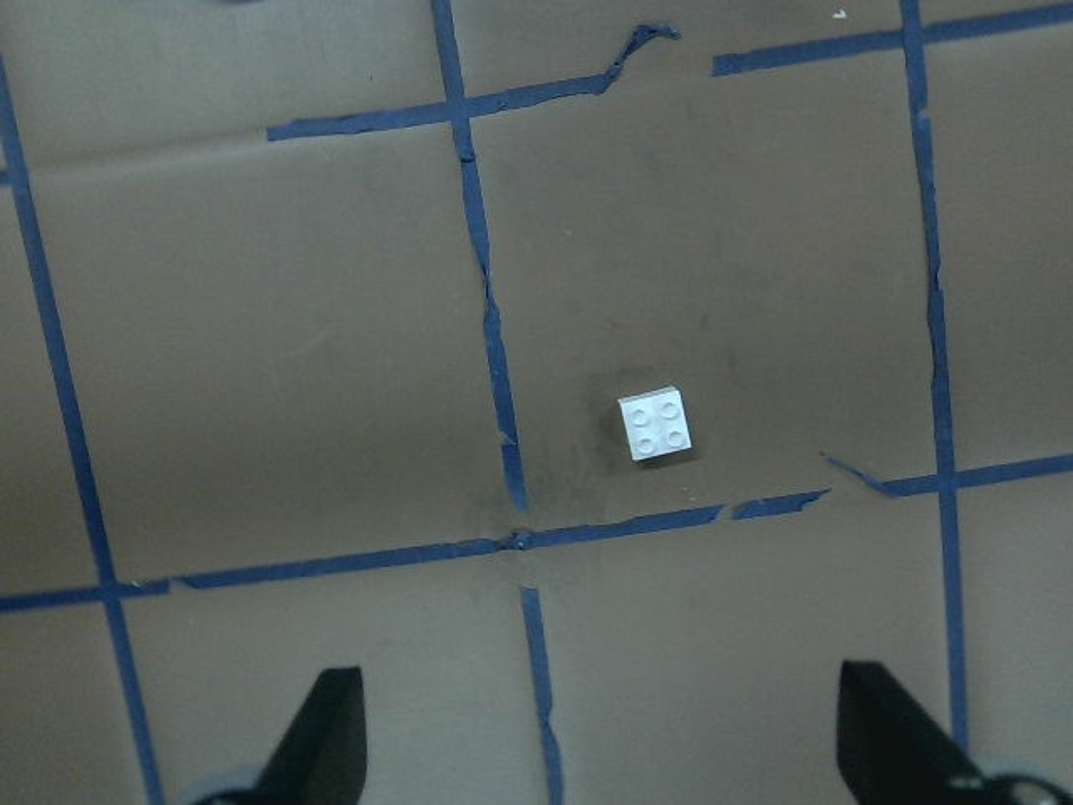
| camera-to-block at (654, 415) distance | 41cm |
| breadth of the block at (654, 415) | 3cm |
